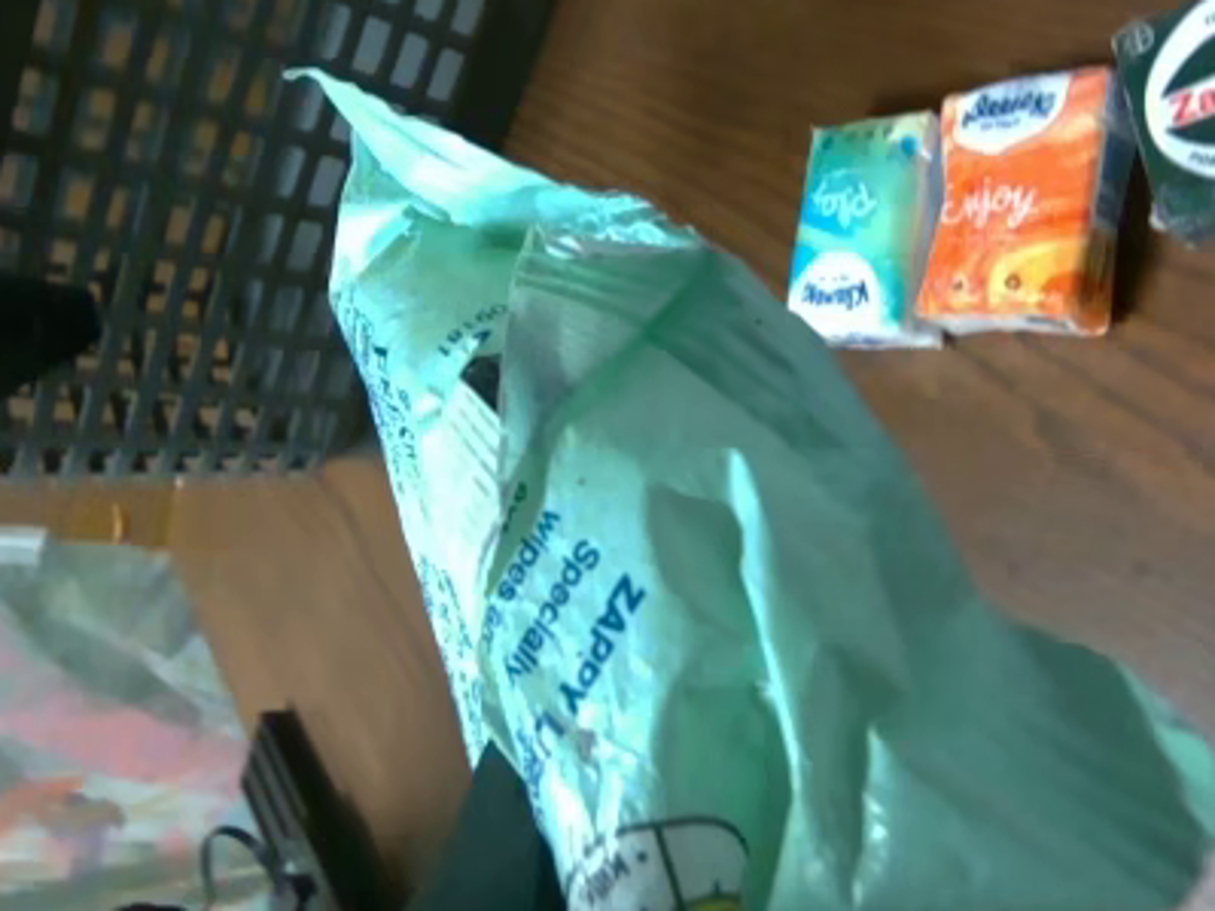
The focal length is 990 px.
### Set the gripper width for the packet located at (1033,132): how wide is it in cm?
4.8cm

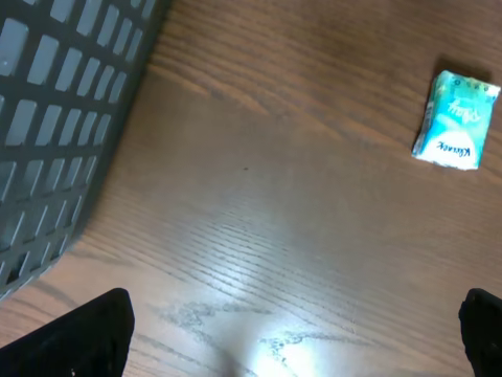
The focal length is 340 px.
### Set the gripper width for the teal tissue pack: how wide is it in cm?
5.2cm

